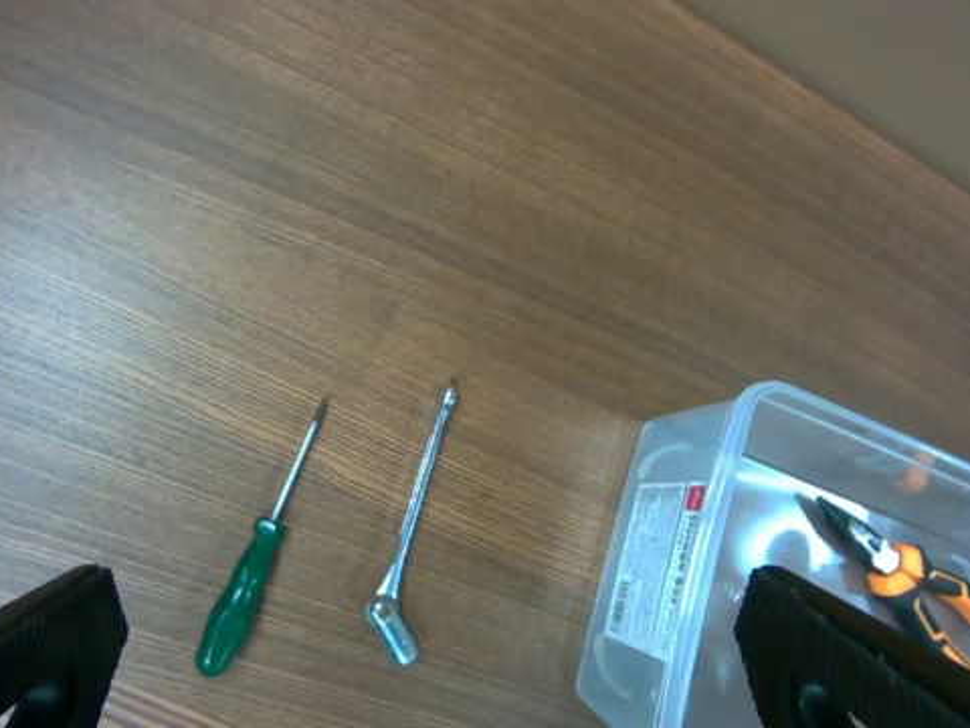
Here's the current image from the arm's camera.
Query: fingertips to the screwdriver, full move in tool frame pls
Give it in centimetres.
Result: Your fingertips get to the screwdriver if you move the hand 9.6 centimeters to the left, 17.0 centimeters down and 15.0 centimeters forward.
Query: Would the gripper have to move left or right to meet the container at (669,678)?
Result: To grasp the container, the jaws have to slide right.
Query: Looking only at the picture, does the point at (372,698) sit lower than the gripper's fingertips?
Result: Yes.
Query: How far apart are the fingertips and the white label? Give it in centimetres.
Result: Distance from the fingertips to the white label: 25.0 centimeters.
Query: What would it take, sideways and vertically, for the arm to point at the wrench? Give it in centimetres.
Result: Aiming the tool tip at the wrench without moving forward requires 2.6 centimeters to the left and 18.5 centimeters down.
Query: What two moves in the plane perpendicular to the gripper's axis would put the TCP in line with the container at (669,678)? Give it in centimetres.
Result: In the gripper frame, pointing the fingers straight at the container at (669,678) calls for a shift of 9.6 centimeters to the right and 15.8 centimeters down.
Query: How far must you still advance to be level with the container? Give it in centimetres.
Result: In the gripper's forward direction, the gap from the tips to the container measures 11.1 centimeters.
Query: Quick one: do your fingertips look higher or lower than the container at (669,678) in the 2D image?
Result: In the 2D image, the fingertips appear higher than the container at (669,678).
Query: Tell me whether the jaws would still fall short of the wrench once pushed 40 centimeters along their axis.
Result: No
